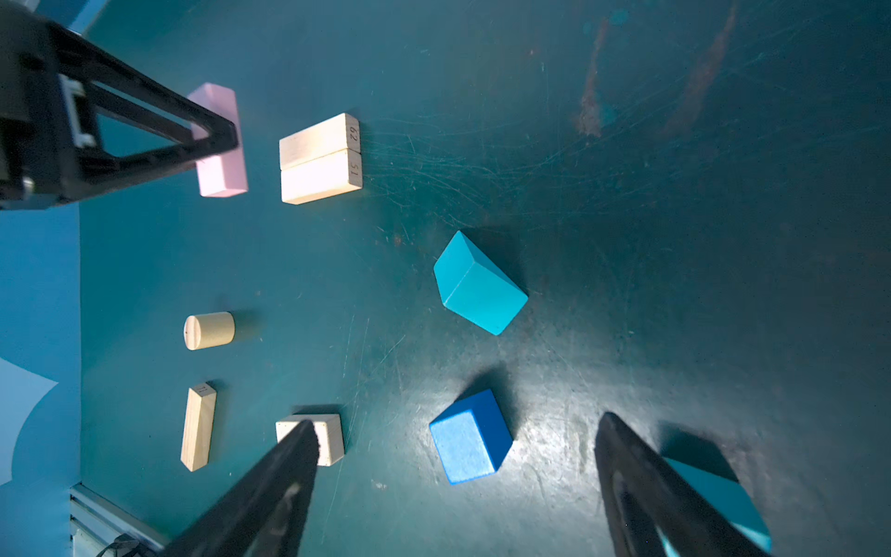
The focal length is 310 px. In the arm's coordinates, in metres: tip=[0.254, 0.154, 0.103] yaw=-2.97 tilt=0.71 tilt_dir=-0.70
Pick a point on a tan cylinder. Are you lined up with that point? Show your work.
Tan cylinder: at (209, 329)
Spot straight below the gripper: (524, 360)
Error right in the picture ~ -0.288 m
Error up in the picture ~ -0.002 m
Picture right, in the arm's axes = (cos(yaw), sin(yaw)) = (cos(-2.97), sin(-2.97)) = (-0.985, -0.171)
Picture up, in the arm's axes = (-sin(yaw), cos(yaw)) = (0.171, -0.985)
Move = error right * picture right + error up * picture up = -0.288 * (-0.985, -0.171) + (-0.002) * (0.171, -0.985) = (0.283, 0.051) m
Goal = tip + move = (0.254, 0.154) + (0.283, 0.051) = (0.537, 0.205) m
Length of the move = sqrt(0.283**2 + 0.051**2) = 0.288 m
Lined up (within 0.02 m)? 0.288 >= 0.02, so no
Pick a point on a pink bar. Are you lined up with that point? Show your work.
Pink bar: at (221, 169)
Spot straight below the gripper: (524, 360)
Error right in the picture ~ -0.158 m
Error up in the picture ~ 0.105 m
Picture right, in the arm's axes = (cos(yaw), sin(yaw)) = (cos(-2.97), sin(-2.97)) = (-0.985, -0.171)
Picture up, in the arm's axes = (-sin(yaw), cos(yaw)) = (0.171, -0.985)
Move = error right * picture right + error up * picture up = -0.158 * (-0.985, -0.171) + 0.105 * (0.171, -0.985) = (0.174, -0.076) m
Goal = tip + move = (0.254, 0.154) + (0.174, -0.076) = (0.428, 0.078) m
Length of the move = sqrt(0.174**2 + (-0.076)**2) = 0.190 m
Lined up (within 0.02 m)? 0.190 >= 0.02, so no
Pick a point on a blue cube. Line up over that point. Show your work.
Blue cube: at (471, 436)
Spot straight below the gripper: (524, 360)
Error right in the picture ~ -0.021 m
Error up in the picture ~ -0.031 m
Picture right, in the arm's axes = (cos(yaw), sin(yaw)) = (cos(-2.97), sin(-2.97)) = (-0.985, -0.171)
Picture up, in the arm's axes = (-sin(yaw), cos(yaw)) = (0.171, -0.985)
Move = error right * picture right + error up * picture up = -0.021 * (-0.985, -0.171) + (-0.031) * (0.171, -0.985) = (0.015, 0.034) m
Goal = tip + move = (0.254, 0.154) + (0.015, 0.034) = (0.269, 0.188) m
Length of the move = sqrt(0.015**2 + 0.034**2) = 0.037 m
Already lined up (within 0.02 m)? 0.037 >= 0.02, so no
